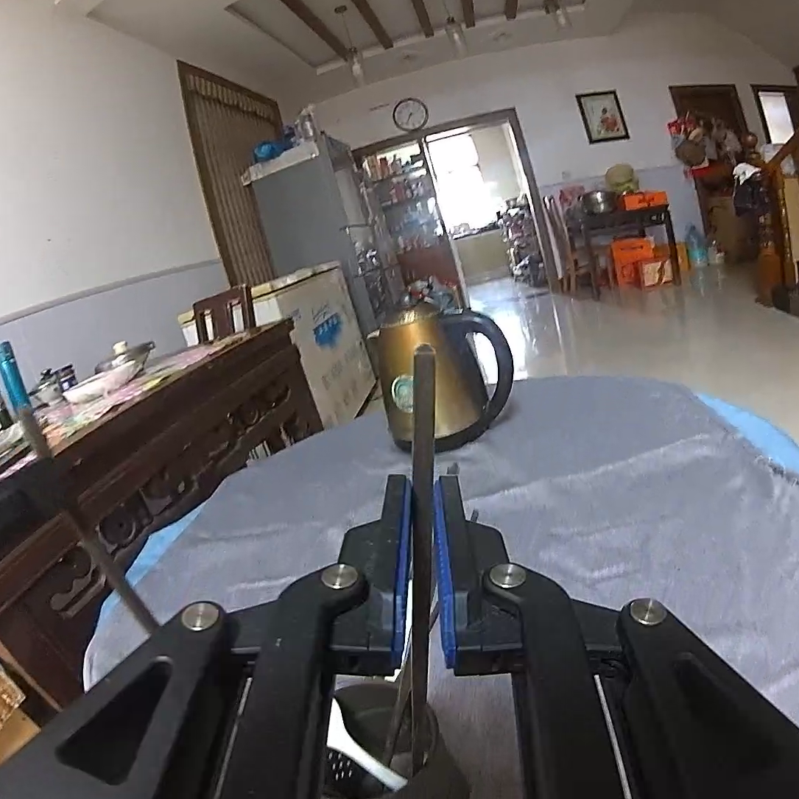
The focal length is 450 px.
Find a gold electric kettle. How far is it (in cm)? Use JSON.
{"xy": [467, 409], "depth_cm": 65.6}
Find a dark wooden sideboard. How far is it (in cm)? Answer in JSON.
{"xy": [156, 456], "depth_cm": 63.4}
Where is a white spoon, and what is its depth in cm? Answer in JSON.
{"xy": [340, 738], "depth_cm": 17.8}
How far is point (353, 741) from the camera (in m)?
0.177
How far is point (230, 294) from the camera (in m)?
1.577
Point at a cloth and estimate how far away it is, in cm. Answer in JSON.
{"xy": [622, 489], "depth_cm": 45.2}
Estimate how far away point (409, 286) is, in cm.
452.3
